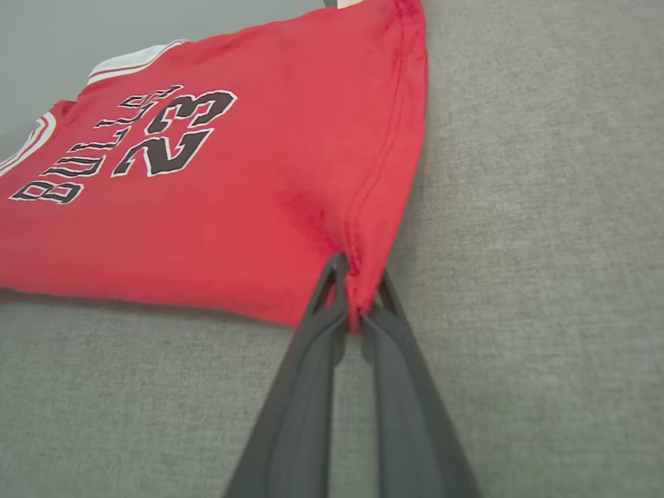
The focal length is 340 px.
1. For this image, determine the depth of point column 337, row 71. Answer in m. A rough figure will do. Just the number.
0.22
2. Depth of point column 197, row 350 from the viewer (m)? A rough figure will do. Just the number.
0.15
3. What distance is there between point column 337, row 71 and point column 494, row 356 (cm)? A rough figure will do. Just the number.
19
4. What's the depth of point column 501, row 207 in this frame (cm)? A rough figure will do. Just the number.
13
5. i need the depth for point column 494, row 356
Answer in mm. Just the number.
109
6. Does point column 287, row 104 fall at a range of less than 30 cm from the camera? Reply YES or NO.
YES
